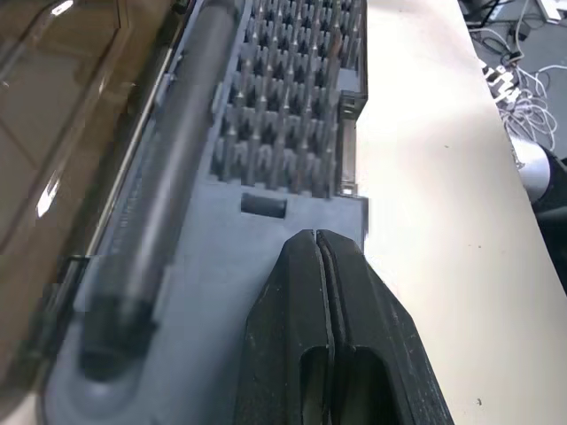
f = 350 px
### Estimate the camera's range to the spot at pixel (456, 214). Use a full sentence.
The spot at pixel (456, 214) lies at roughly 142 millimetres from the camera.

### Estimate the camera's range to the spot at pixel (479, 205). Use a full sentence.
The spot at pixel (479, 205) lies at roughly 146 millimetres from the camera.

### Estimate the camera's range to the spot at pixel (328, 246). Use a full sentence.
The spot at pixel (328, 246) lies at roughly 83 millimetres from the camera.

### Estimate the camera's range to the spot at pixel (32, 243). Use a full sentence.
The spot at pixel (32, 243) lies at roughly 102 millimetres from the camera.

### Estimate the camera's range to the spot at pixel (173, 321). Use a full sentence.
The spot at pixel (173, 321) lies at roughly 85 millimetres from the camera.

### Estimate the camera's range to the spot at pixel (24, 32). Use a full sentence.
The spot at pixel (24, 32) lies at roughly 138 millimetres from the camera.

